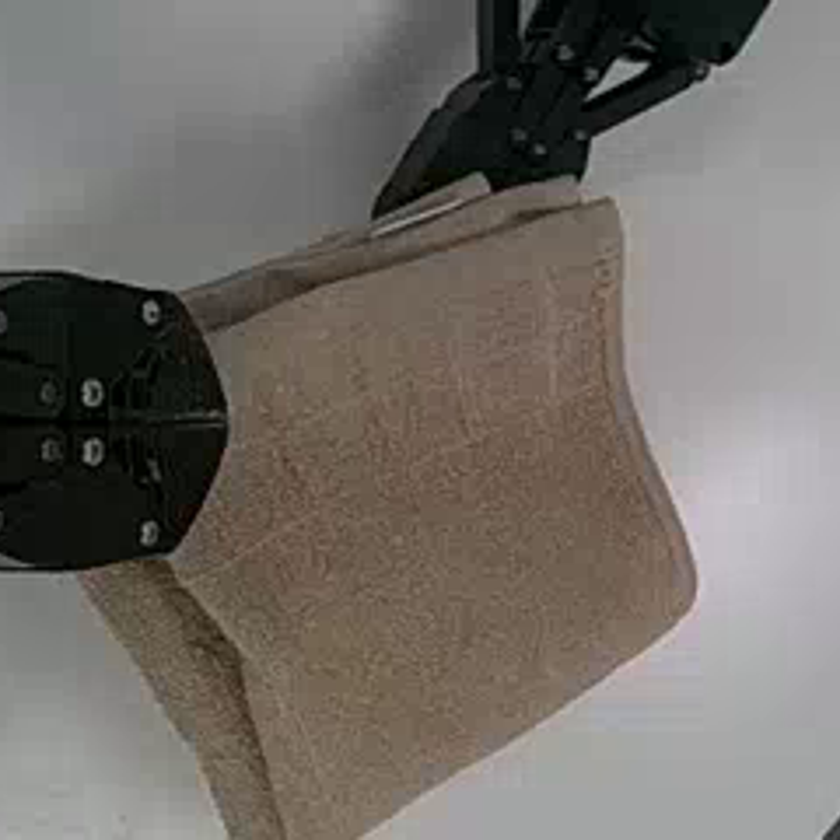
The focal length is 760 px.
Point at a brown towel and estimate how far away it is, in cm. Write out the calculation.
Location: (428, 568)
Edges: (113, 629), (636, 419)
Size in the image = √((636 - 113)² + (629 - 419)²) = 564 px
True size ≈ 19.1 cm
Depth = focal length · true size / size in the image = 760 · 19.1 / 564 = 25.7 cm
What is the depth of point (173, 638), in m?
0.225
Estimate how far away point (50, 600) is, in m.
0.238
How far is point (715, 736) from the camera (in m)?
0.388
